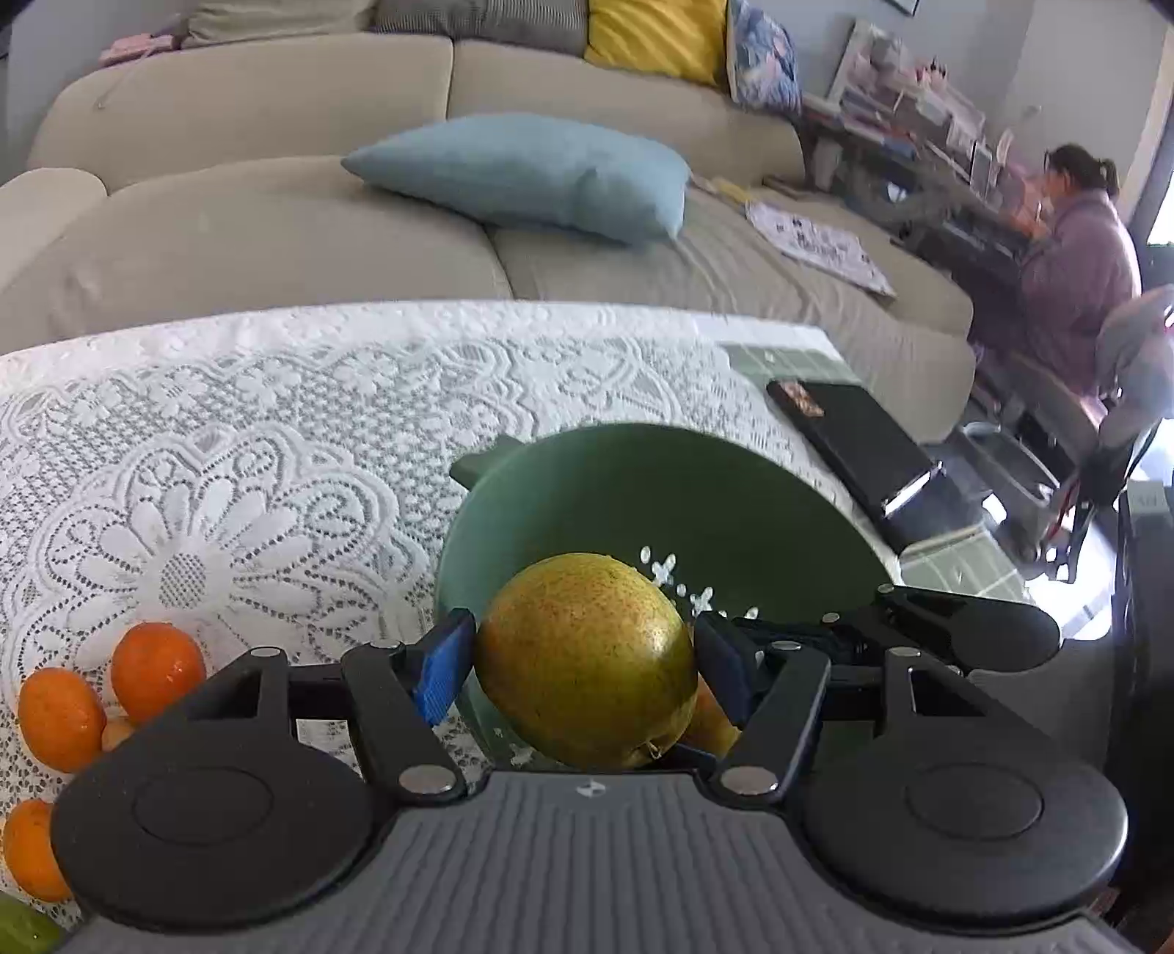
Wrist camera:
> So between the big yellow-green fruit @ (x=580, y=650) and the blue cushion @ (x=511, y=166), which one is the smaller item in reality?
big yellow-green fruit
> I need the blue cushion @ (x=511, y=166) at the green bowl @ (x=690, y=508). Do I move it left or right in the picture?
right
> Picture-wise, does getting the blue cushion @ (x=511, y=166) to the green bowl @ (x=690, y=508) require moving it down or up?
down
